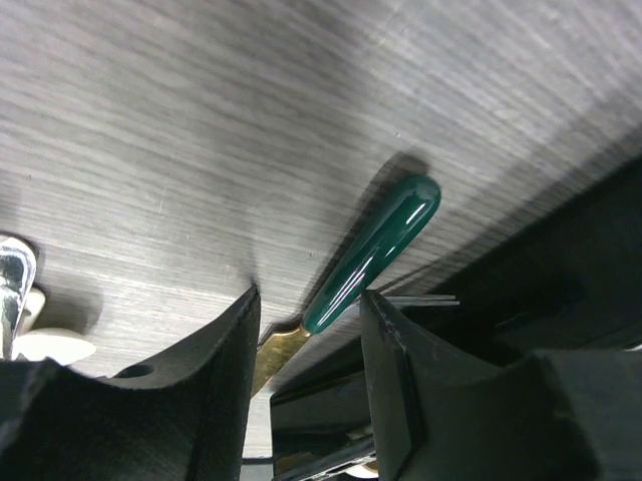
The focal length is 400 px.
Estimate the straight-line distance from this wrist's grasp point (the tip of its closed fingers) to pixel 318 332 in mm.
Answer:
24

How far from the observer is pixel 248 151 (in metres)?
0.101

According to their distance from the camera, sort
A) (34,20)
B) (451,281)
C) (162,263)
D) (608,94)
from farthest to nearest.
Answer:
1. (451,281)
2. (162,263)
3. (608,94)
4. (34,20)

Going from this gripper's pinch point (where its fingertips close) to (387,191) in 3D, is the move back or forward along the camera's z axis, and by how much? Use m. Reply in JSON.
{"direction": "back", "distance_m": 0.030}

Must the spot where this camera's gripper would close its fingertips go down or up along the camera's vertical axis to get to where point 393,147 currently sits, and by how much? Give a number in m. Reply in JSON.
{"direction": "up", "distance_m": 0.044}

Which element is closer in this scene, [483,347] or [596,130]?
[596,130]

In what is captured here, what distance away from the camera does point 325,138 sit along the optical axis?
101mm

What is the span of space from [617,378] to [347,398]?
0.544 ft

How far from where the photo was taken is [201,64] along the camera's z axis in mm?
82

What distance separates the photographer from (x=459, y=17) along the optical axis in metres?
0.082

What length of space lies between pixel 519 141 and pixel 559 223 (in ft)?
0.135

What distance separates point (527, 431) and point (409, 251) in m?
0.108

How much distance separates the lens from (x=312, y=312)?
6.14 inches

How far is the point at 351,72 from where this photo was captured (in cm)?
8.8

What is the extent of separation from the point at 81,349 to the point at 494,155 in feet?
0.506

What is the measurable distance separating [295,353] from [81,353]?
91 mm

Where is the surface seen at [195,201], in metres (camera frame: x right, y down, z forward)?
(-0.036, -0.012, 0.111)

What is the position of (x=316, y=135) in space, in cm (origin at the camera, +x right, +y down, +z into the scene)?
(-0.1, -2.7, 10.0)

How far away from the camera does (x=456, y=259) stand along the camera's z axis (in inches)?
5.96

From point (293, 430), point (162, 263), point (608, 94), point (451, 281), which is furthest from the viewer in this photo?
point (293, 430)

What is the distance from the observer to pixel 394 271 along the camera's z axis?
15.2 cm

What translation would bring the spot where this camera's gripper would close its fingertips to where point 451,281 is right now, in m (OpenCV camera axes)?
(0.056, -0.003, 0.011)

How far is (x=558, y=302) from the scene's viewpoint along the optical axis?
123mm

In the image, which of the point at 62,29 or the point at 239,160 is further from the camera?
the point at 239,160

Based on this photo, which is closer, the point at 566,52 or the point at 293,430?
the point at 566,52

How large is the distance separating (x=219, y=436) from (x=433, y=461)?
0.128 feet

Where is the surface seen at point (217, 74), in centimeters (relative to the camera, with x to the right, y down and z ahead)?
(-2.3, -3.6, 8.4)
